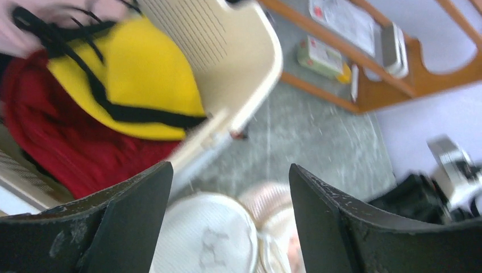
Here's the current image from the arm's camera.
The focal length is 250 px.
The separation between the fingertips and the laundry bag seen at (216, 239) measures 10.1 inches.
